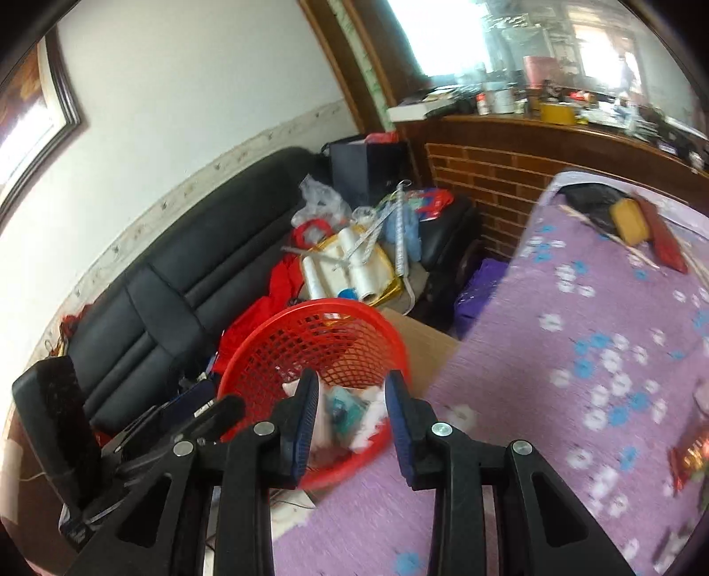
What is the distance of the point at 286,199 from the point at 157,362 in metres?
0.834

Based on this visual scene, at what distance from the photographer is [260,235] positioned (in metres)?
0.999

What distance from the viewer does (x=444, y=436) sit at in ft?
0.233

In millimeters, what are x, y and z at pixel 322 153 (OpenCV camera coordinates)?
(-121, -670, 1056)

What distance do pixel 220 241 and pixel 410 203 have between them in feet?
2.384

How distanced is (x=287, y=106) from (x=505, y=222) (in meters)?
1.145

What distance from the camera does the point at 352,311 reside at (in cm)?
29.0

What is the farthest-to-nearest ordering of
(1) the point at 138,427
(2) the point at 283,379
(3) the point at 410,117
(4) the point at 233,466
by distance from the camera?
1. (3) the point at 410,117
2. (2) the point at 283,379
3. (1) the point at 138,427
4. (4) the point at 233,466

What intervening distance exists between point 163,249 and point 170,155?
0.452 meters

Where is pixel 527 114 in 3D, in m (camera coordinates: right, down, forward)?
(0.530, -0.572, 0.523)

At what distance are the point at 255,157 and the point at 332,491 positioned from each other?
131.8 cm

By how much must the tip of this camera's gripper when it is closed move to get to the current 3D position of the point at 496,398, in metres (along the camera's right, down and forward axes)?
(0.124, 0.042, 0.069)

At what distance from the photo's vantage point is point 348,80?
0.930 m

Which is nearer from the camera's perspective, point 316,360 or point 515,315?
point 515,315

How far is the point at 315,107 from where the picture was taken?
3.769 ft

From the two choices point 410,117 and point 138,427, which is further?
point 410,117

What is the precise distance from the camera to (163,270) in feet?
2.761

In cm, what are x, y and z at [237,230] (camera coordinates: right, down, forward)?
(-43.3, -29.5, 95.8)

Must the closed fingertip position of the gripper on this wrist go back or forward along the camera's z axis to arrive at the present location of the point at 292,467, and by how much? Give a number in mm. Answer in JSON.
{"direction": "back", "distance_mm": 58}

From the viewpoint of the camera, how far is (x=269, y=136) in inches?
42.90

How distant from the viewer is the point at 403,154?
97.8 centimetres

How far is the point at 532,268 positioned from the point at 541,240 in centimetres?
6.5

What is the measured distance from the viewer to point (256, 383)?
1.020 feet

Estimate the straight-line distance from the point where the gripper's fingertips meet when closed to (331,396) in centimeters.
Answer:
20.5

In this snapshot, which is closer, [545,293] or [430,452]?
[430,452]

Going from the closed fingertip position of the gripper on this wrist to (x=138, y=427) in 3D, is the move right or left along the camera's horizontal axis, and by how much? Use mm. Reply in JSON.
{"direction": "left", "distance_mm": 171}

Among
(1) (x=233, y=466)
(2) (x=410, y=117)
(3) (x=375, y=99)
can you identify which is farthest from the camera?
(3) (x=375, y=99)
